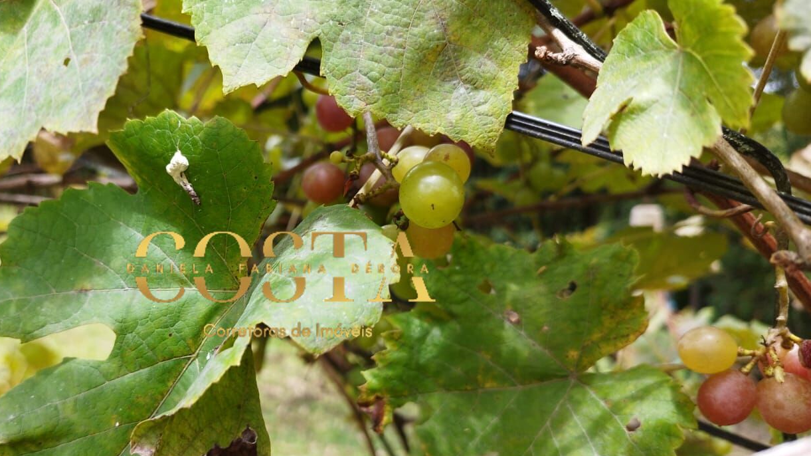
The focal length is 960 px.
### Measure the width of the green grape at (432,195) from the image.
About 1.7cm.

